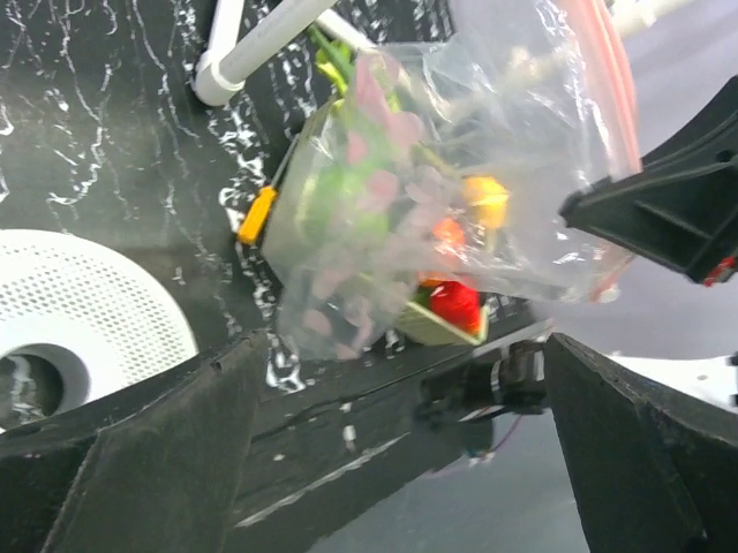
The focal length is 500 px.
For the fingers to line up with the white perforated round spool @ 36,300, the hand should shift 230 millimetres to the left.
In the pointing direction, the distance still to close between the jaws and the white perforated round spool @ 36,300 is 105 millimetres.
